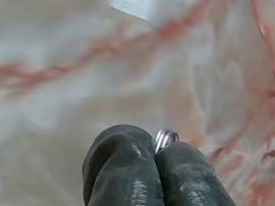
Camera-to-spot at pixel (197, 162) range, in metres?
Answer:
0.079 meters.
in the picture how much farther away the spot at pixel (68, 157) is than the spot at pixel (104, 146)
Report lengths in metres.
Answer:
0.201 meters.
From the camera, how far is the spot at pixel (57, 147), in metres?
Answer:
0.286 meters.
